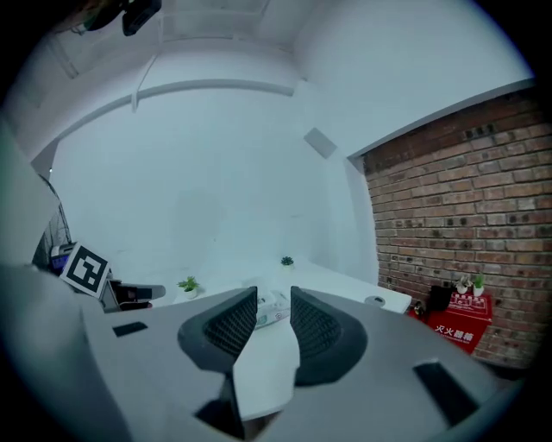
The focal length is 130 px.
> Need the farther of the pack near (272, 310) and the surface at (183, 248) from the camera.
the surface at (183, 248)
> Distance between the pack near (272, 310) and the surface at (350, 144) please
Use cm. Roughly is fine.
94 cm
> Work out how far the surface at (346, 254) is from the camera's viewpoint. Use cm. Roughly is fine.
82 cm
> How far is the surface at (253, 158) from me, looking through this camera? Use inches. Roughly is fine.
27 in
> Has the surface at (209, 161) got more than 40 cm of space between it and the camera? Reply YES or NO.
YES
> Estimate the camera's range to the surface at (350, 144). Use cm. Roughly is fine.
67 cm
